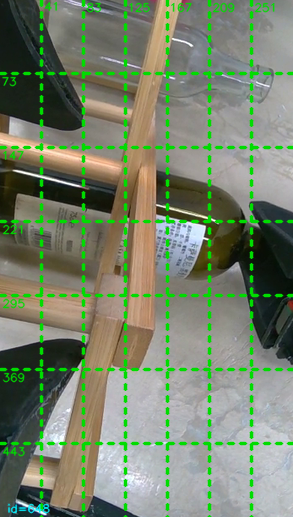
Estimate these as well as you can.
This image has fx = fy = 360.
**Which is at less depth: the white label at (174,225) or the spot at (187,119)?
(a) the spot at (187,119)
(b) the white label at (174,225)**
(b)

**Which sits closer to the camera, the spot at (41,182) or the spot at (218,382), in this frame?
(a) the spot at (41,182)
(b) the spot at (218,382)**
(a)

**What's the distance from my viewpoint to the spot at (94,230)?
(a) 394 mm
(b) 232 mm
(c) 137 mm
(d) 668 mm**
(b)

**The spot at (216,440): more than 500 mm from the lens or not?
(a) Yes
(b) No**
(b)

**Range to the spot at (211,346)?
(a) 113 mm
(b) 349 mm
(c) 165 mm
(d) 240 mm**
(b)

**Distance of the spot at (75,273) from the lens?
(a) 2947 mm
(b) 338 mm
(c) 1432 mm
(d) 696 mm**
(b)

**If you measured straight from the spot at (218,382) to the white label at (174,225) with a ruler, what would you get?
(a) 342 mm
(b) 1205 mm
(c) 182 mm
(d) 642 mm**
(c)

